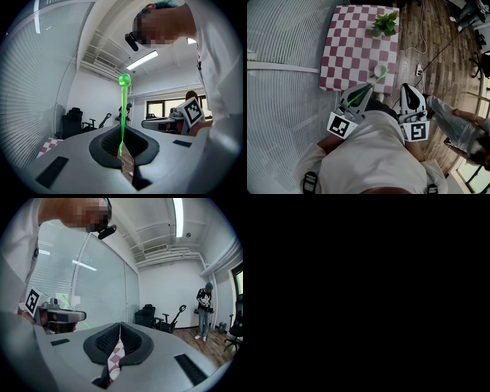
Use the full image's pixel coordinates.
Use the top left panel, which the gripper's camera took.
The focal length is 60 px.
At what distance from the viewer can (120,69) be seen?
2.79 metres

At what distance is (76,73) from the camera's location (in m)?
1.89

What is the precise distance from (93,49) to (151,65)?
8.737 feet

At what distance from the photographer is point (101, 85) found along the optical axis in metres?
2.62

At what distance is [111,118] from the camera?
2.75 meters

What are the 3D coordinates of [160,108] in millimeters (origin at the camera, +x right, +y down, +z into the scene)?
(1904, 551, 2503)

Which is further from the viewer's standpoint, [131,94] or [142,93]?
[131,94]

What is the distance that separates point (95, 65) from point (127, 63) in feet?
4.82

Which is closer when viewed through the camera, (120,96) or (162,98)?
(162,98)

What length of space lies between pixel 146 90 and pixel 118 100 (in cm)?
162.2

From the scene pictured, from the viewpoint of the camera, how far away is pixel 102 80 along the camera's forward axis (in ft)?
8.81

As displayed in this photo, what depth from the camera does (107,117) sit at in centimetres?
177.0

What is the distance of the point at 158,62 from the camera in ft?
6.84

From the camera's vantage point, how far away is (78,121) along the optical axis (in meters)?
1.20

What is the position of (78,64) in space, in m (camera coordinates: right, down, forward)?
(-1.511, -1.158, 1.571)

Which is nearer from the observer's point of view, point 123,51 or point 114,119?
point 123,51

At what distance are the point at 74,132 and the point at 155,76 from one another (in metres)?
3.79
